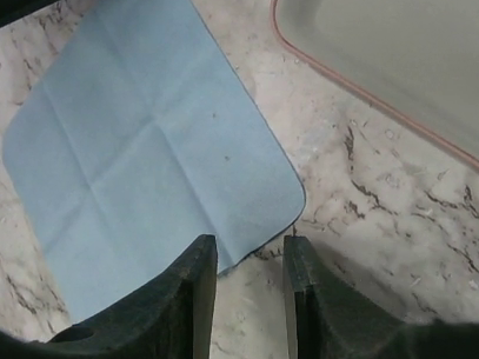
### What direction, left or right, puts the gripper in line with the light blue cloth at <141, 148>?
Confirmed: left.

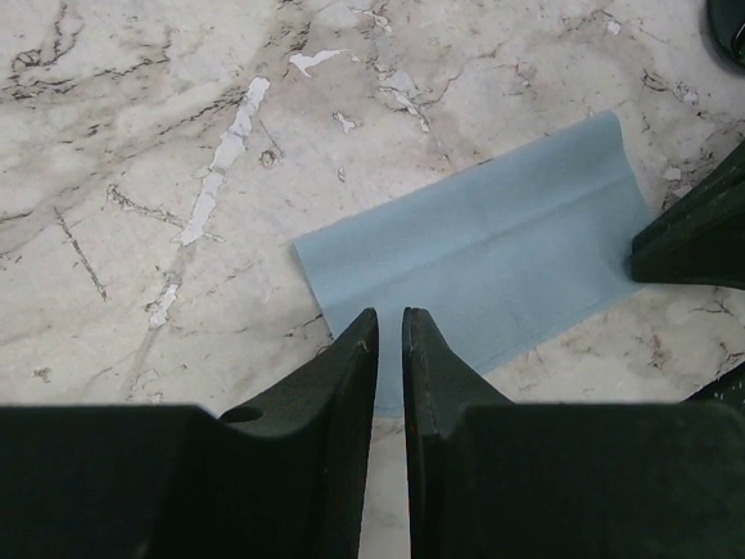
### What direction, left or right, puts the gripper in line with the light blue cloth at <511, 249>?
Confirmed: right.

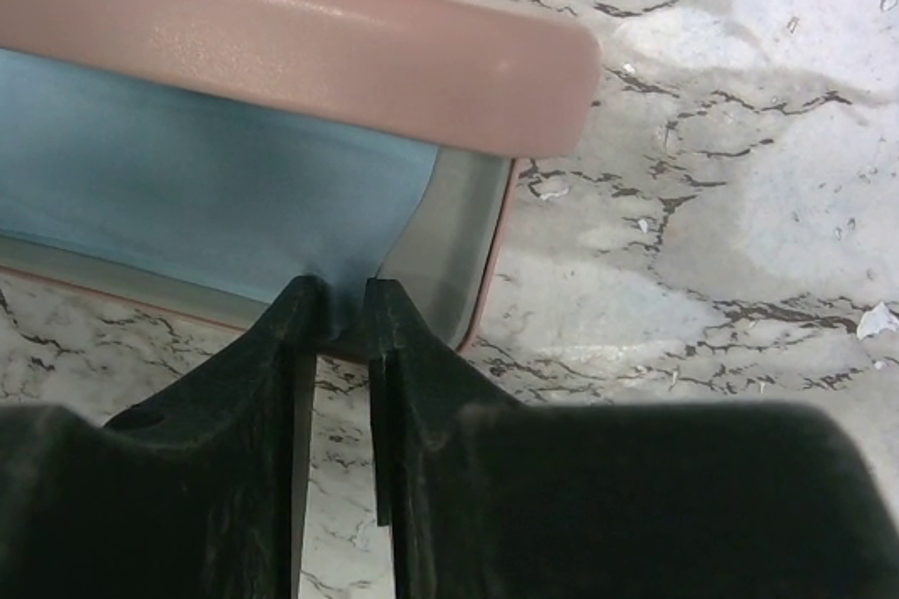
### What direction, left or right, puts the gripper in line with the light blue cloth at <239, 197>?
Confirmed: left.

